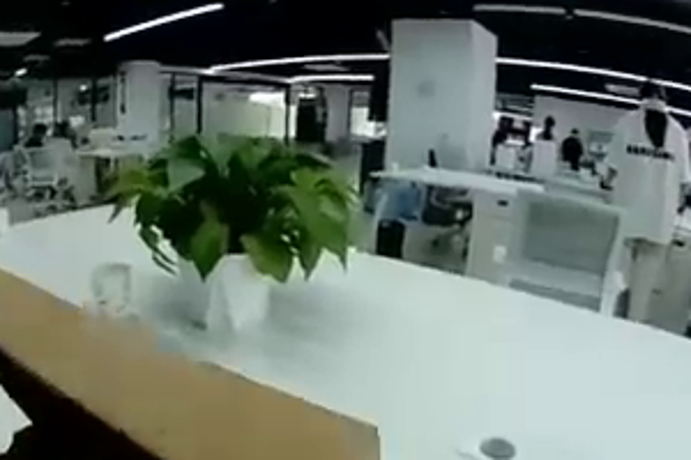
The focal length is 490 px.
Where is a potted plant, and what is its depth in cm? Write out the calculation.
Location: (249, 210)
Edge pixels: (191, 139), (283, 281)
Size in the image = √((283 - 191)² + (281 - 139)²) = 169 px
Real size ≈ 24.0 cm
Depth = focal length × real size / size in the image = 490 × 24.0 / 169 = 69.6 cm
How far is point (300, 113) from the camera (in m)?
5.811
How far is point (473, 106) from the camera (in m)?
4.815
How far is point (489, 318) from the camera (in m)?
0.835
